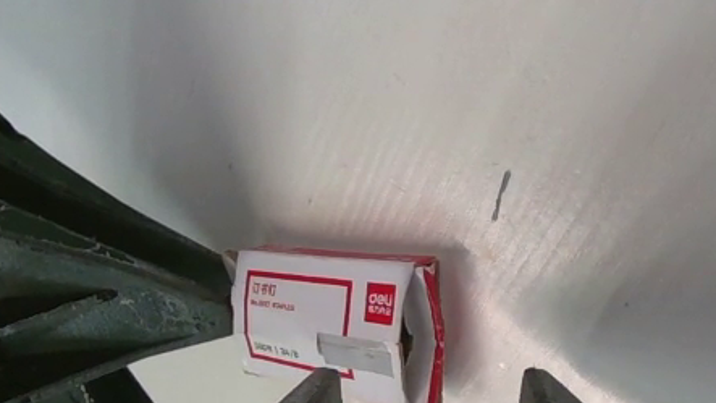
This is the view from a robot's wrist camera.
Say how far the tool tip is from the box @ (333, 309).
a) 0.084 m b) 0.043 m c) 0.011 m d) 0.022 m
b
